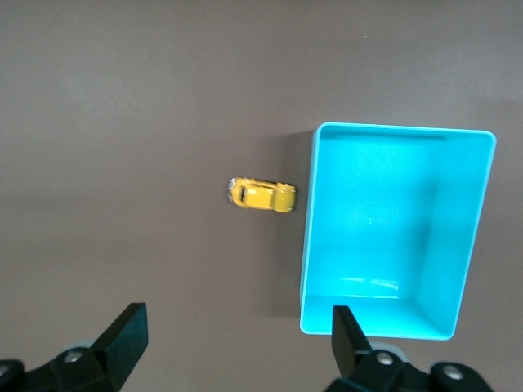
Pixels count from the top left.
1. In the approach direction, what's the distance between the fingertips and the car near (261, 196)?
35.2 cm
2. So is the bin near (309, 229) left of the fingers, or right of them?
right
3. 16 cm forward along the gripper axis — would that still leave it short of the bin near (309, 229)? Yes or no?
yes
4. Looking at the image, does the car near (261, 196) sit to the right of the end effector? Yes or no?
yes
